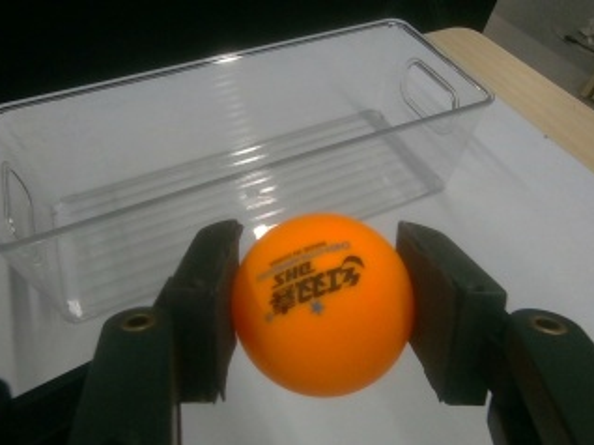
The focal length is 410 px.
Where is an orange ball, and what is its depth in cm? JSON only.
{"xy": [322, 301], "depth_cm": 6.6}
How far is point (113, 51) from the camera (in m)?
0.95
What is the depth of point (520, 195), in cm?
27.7
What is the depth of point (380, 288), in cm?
6.9
